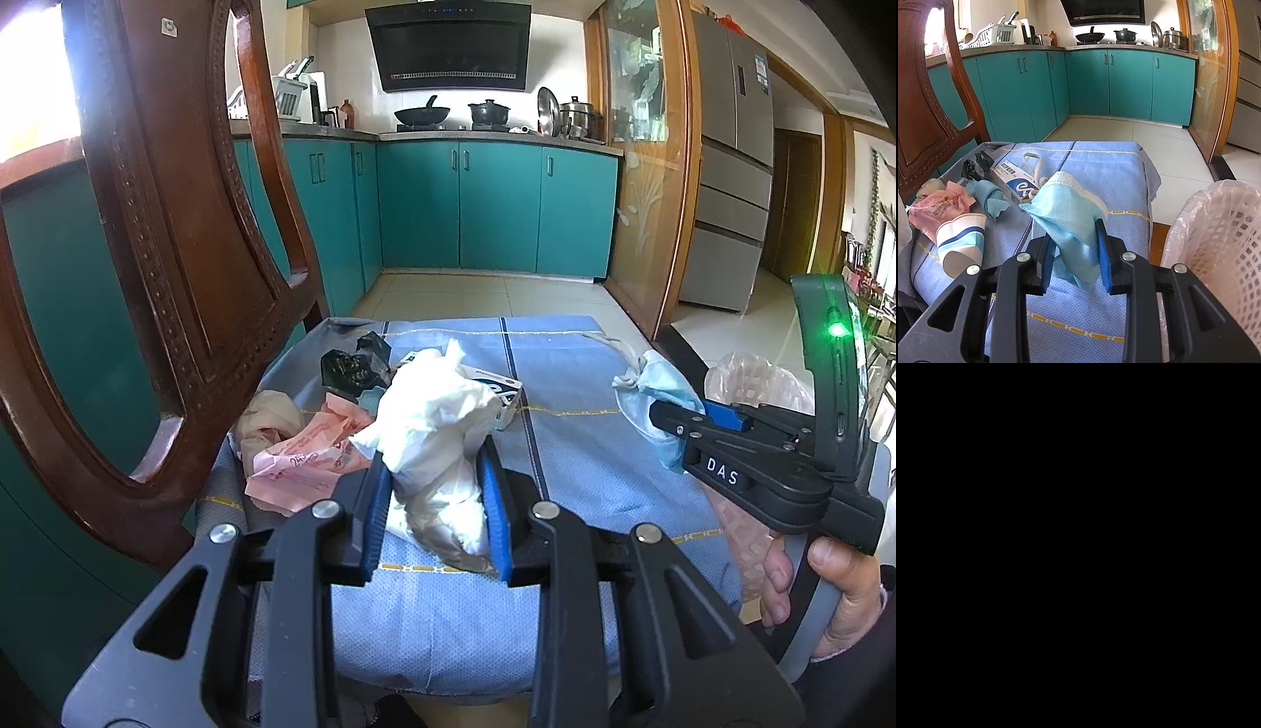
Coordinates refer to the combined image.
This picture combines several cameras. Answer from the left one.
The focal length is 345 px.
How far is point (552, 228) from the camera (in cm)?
163.5
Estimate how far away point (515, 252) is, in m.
1.738
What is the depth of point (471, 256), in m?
1.779
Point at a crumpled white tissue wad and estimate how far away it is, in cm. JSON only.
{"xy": [442, 448], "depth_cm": 10.1}
